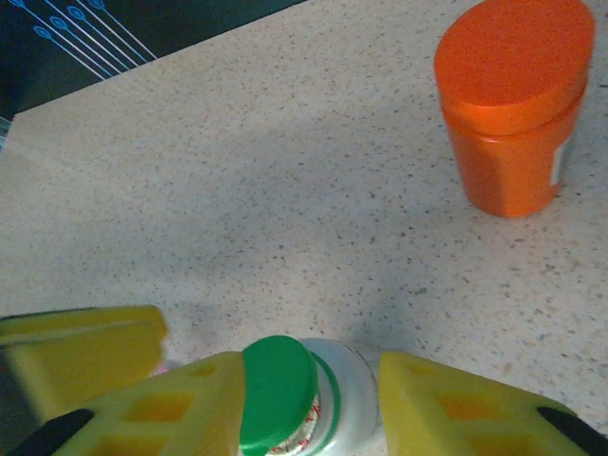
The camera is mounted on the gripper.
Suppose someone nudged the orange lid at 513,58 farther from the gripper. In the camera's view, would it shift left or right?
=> right
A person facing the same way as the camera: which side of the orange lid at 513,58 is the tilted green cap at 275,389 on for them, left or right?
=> left
